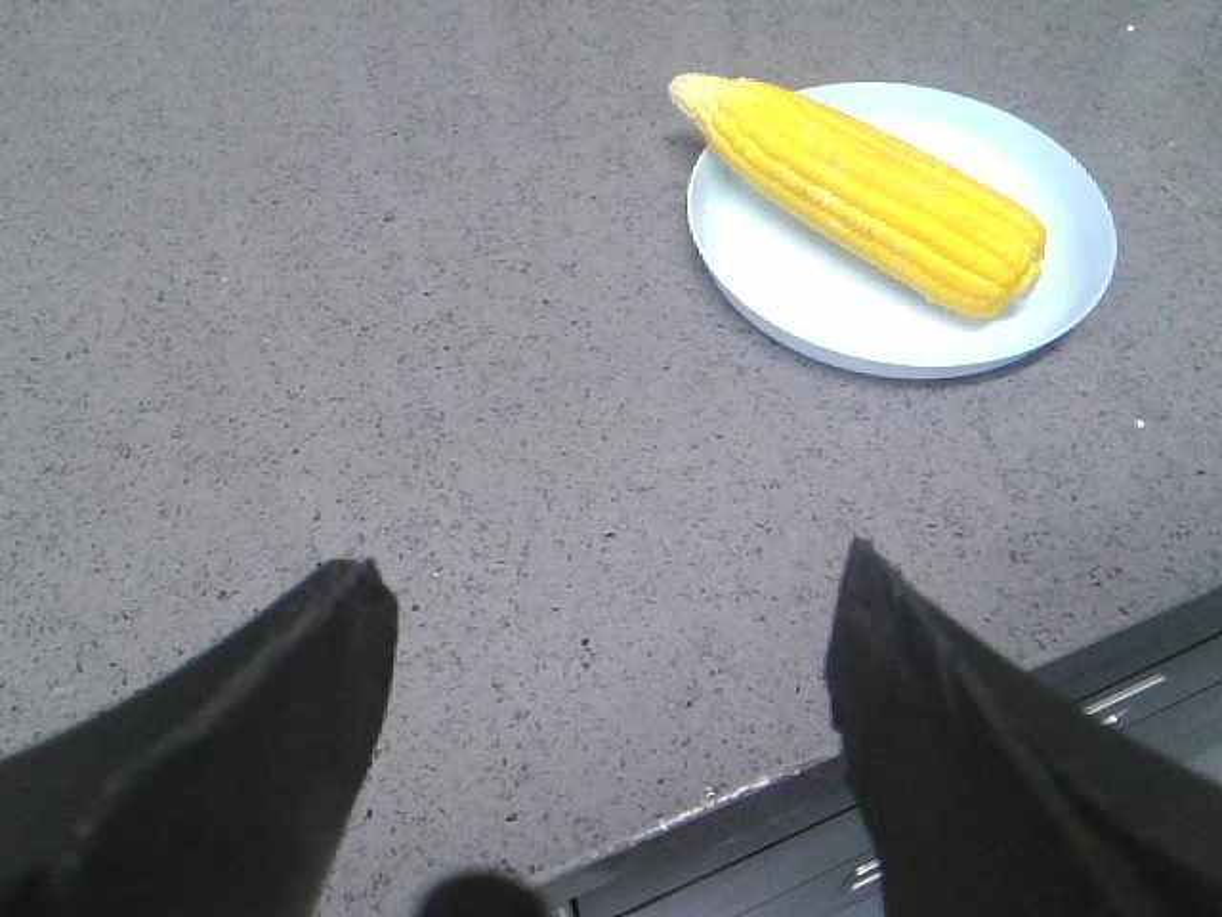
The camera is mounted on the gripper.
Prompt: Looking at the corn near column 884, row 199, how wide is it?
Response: Around 0.048 metres.

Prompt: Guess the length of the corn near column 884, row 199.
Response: Around 0.183 metres.

